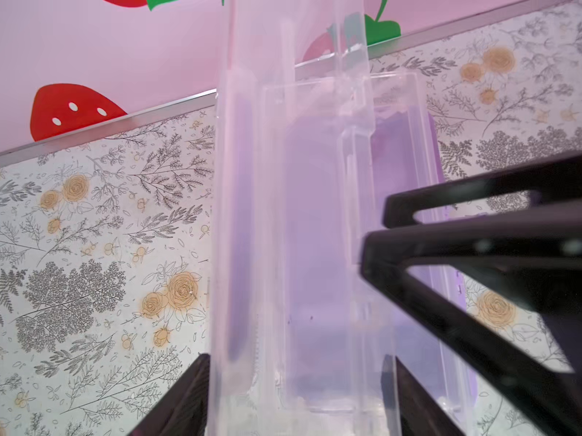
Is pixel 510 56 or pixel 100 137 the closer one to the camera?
pixel 510 56

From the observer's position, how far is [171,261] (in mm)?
321

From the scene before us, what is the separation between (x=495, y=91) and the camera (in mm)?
319

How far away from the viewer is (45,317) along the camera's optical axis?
1.069 ft

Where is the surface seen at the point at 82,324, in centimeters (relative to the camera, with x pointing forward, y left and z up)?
(31.7, 26.6, -12.8)

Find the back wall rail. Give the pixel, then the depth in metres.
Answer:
(88, 132), 0.397 metres

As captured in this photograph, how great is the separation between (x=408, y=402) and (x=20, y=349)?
0.471 meters

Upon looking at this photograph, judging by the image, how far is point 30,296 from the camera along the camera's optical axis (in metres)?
0.336

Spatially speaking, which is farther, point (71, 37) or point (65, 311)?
point (65, 311)

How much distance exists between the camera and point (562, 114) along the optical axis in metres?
0.300

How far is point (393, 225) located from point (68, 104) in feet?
1.546

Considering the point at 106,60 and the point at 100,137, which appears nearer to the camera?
the point at 106,60

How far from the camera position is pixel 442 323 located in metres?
0.069

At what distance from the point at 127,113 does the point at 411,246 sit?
1.554 feet

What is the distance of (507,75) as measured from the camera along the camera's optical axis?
1.056 feet

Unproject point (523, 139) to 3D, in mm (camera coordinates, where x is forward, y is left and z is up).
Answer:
(299, -290, 92)

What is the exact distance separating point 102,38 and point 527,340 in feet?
1.886

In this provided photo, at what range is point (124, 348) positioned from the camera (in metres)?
0.302
